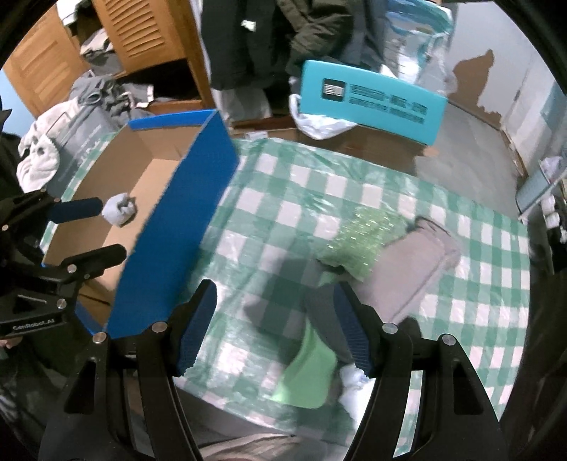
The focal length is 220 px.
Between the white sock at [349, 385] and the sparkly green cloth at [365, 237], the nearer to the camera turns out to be the white sock.
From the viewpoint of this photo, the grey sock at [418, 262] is 20.9cm away.
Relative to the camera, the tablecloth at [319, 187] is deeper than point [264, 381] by 10.5cm.
